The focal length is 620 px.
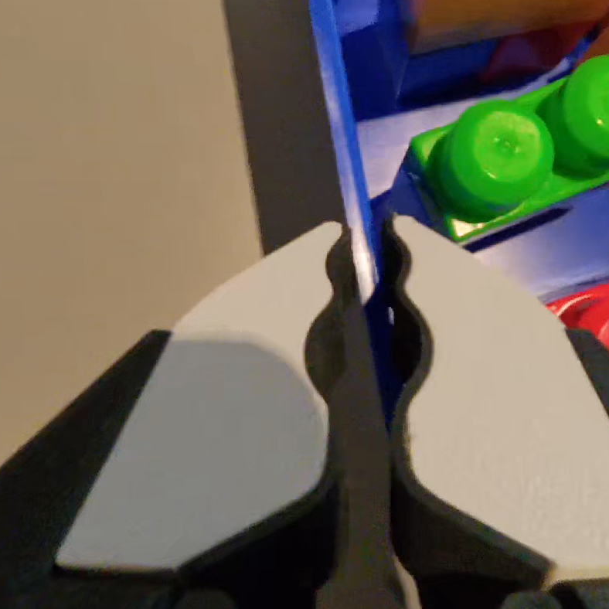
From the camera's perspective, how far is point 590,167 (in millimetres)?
155

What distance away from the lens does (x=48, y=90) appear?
231mm

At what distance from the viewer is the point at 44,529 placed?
0.235 ft

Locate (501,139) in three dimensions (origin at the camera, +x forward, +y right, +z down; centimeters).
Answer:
(14.5, 4.9, -4.1)

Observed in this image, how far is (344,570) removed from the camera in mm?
218

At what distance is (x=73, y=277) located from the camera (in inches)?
8.94

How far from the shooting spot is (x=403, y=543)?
0.08 m

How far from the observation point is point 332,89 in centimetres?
12.5

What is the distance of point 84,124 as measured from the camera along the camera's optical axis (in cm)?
23.0

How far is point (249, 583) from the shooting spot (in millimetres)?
69
